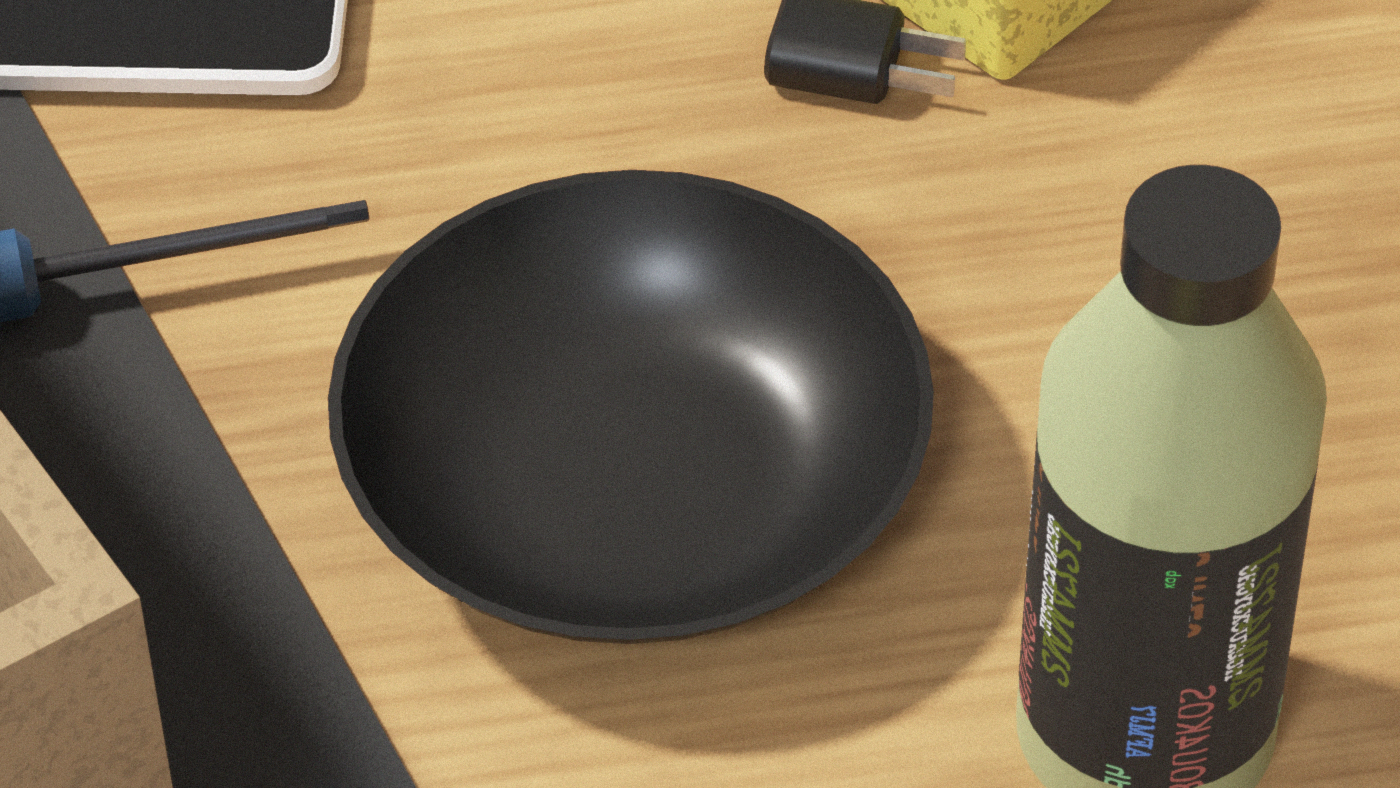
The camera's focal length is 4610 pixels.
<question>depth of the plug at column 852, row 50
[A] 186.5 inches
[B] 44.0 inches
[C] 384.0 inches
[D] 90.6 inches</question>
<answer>B</answer>
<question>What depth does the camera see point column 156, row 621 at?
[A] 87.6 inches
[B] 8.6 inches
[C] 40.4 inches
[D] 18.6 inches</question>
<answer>C</answer>
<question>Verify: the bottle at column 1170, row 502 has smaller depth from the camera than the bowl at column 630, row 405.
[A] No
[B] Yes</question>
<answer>B</answer>
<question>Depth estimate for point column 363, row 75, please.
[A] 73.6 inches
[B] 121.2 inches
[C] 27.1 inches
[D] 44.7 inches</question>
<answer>D</answer>
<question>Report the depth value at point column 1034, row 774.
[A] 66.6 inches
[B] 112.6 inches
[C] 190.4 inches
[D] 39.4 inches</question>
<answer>D</answer>
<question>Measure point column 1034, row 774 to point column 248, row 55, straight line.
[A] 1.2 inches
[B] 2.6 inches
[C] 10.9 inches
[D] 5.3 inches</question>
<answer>C</answer>
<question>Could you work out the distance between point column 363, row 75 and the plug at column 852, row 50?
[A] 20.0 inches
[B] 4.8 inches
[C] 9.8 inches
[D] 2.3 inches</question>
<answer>B</answer>
